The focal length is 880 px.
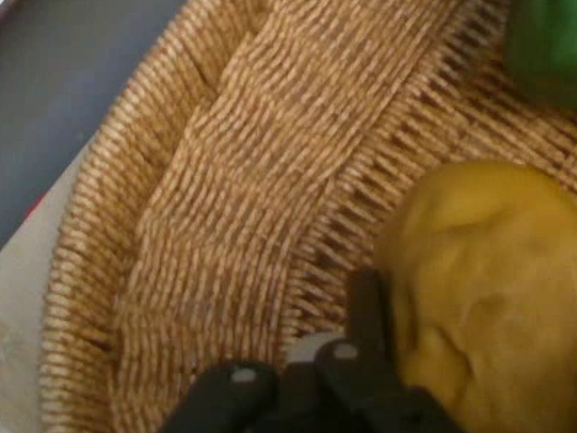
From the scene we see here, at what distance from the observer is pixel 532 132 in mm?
262

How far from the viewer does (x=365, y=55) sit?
10.68 inches

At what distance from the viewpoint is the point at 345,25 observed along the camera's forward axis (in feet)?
0.895

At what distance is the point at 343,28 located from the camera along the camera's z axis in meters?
0.273

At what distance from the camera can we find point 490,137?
0.864 ft

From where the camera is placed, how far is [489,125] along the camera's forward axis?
0.866ft

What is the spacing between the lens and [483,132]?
0.264 m

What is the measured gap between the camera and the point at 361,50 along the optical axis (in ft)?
0.891

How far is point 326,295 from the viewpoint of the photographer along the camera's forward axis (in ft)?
0.847
